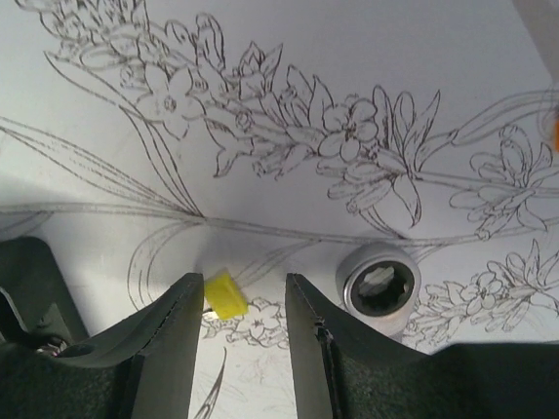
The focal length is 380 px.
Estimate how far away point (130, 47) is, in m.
0.116
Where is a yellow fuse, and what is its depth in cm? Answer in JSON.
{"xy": [223, 296], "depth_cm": 15.4}
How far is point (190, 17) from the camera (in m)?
0.114
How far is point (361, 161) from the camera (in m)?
0.139
